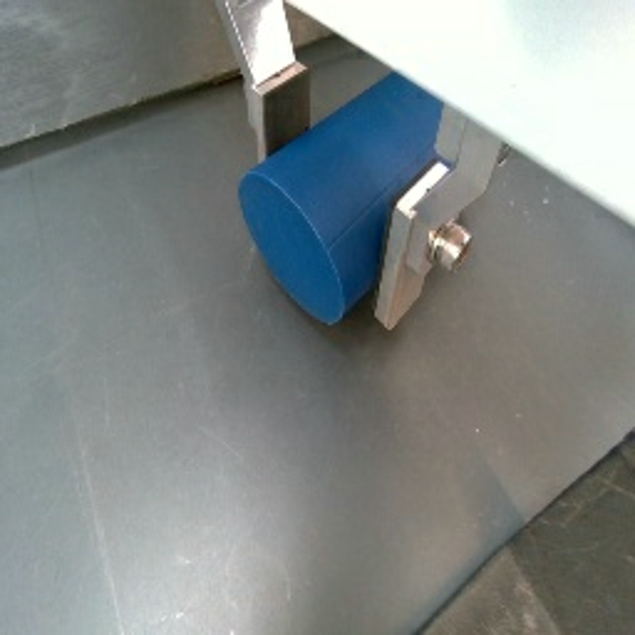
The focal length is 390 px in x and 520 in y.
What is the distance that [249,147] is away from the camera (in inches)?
7.58

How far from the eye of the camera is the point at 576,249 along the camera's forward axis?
0.17 m

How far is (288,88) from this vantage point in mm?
142

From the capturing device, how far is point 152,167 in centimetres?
18.4

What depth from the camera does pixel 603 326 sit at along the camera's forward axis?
152mm

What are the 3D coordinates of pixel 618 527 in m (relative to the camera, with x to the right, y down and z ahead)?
(0.075, 0.038, 0.093)

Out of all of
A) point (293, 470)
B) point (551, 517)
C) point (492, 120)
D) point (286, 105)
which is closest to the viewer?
point (492, 120)

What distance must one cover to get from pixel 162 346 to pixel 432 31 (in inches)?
4.51

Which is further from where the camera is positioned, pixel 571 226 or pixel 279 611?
pixel 571 226

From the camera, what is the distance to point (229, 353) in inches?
5.57

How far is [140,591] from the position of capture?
107mm

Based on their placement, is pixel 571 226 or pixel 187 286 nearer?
pixel 187 286

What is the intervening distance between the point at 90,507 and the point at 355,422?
85mm

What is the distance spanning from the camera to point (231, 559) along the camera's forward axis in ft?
0.37

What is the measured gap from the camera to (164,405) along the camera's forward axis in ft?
0.43

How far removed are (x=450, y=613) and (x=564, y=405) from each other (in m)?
0.07

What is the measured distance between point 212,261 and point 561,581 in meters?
0.14

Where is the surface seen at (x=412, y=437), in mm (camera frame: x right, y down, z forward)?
(34, 29, 129)

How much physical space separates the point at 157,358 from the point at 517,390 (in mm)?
129

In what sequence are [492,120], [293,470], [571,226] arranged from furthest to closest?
[571,226]
[293,470]
[492,120]

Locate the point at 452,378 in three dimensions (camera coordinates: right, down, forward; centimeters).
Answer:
(5.1, 1.6, 14.0)

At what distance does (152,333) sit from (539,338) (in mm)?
147
